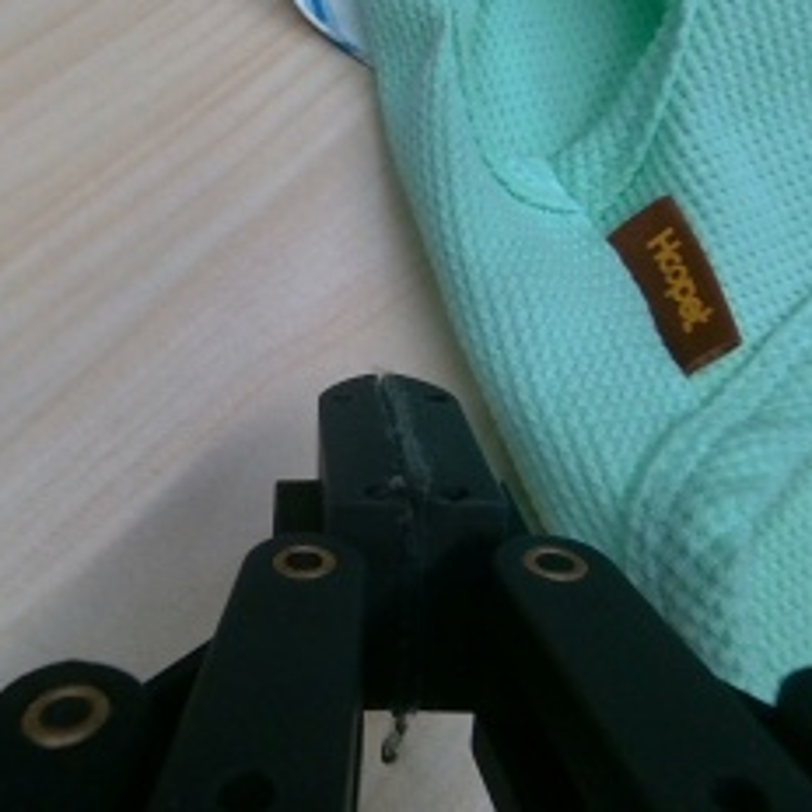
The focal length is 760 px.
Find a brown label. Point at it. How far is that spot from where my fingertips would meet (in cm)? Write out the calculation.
Where the fingertips would meet: pixel (379, 442), depth ≈ 11.4 cm
Brown label: pixel (656, 243), depth ≈ 14.5 cm
Ahead = object depth - fingertip depth = 14.5 - 11.4 = 3.1 cm
Right of the fingertips ≈ 5.6 cm
Down from the fingertips ≈ -3.6 cm
Total distance = sqrt(ahead^2 + right^2 + down^2) = sqrt(3.1^2 + 5.6^2 + (-3.6)^2) = 7.3 cm
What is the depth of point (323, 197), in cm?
14.8
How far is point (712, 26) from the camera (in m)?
0.154
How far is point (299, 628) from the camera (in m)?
0.060
